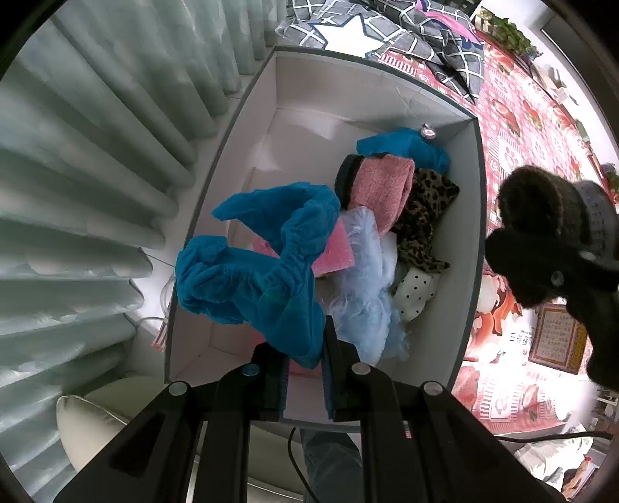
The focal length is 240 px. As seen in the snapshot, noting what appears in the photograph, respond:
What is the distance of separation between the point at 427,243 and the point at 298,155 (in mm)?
157

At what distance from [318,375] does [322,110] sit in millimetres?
278

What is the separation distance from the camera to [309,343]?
3.28 inches

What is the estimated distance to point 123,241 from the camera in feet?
1.796

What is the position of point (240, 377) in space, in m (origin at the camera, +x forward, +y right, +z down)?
(0.073, -0.022, 0.039)

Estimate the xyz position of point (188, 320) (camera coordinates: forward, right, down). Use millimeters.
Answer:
(153, -82, 41)

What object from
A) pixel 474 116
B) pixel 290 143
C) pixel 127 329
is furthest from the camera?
pixel 127 329

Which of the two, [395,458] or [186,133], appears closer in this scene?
[395,458]

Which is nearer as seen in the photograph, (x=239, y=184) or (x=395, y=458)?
(x=395, y=458)

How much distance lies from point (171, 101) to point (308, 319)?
2.422 ft

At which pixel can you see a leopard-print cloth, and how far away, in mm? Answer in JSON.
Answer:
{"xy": [424, 217], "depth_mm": 193}

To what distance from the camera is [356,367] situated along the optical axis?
0.252ft

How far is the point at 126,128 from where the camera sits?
36.4 centimetres

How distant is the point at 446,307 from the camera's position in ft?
0.568

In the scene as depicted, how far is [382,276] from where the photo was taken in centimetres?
17.5

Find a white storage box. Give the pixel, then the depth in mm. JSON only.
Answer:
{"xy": [371, 81], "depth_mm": 167}

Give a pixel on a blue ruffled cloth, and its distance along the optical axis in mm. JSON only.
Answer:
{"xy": [267, 267], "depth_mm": 84}

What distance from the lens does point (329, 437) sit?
15.41 inches

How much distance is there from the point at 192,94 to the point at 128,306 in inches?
28.52

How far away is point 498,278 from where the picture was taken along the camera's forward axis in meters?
0.181

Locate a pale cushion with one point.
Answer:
(89, 422)
